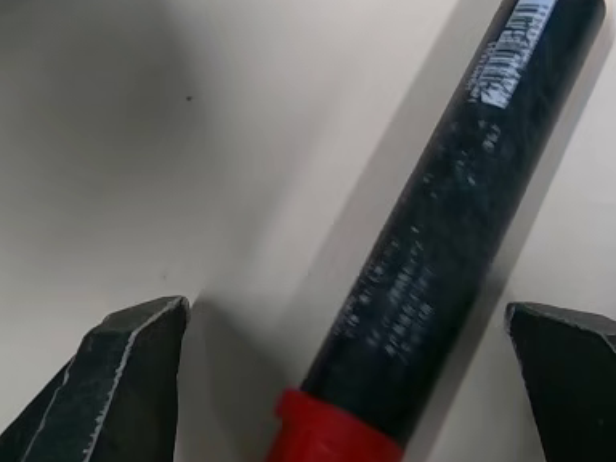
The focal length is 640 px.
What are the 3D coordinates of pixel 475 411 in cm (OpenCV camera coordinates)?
(2.7, 2.9, 10.1)

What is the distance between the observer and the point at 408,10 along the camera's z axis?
5.12 inches

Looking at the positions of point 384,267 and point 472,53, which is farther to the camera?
point 472,53

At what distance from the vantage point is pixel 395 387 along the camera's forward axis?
0.087 m

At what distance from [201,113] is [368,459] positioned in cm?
7.1

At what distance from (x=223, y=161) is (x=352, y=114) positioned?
2.6 centimetres

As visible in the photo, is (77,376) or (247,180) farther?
(247,180)

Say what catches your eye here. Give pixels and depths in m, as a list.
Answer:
- red marker (429, 281): 0.094 m

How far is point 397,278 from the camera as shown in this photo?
93mm

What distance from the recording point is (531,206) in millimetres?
114

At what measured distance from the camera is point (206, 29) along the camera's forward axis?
0.425 feet

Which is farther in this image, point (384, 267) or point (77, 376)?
point (384, 267)

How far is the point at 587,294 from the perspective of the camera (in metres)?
0.108

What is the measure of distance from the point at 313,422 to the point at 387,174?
0.050m

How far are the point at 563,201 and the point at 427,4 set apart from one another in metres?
0.049

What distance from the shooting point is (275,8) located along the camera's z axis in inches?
5.15

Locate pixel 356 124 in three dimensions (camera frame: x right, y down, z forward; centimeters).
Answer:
(0.9, -2.0, 12.0)

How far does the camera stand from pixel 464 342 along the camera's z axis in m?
0.105
